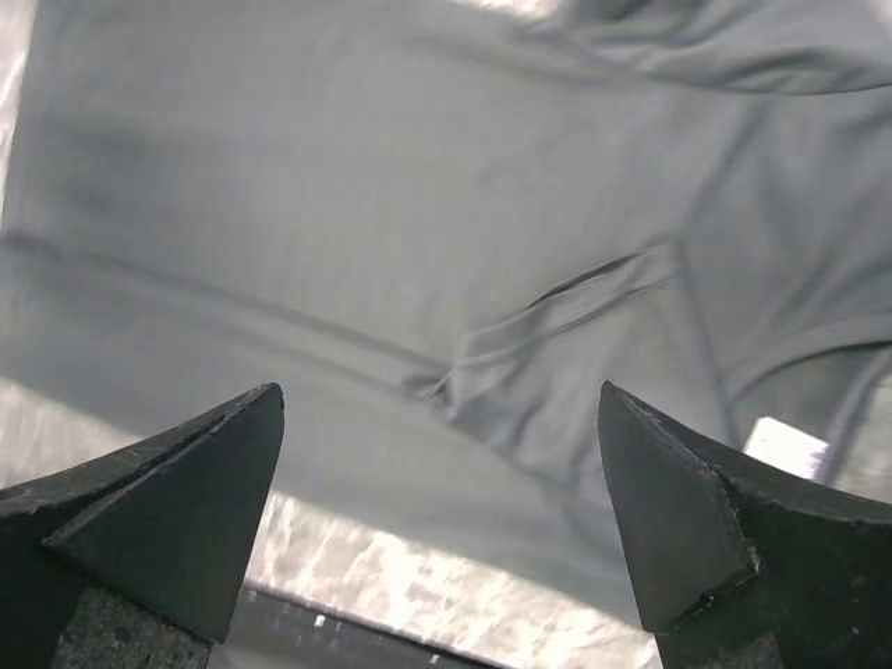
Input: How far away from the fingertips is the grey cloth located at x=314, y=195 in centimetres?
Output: 24.0
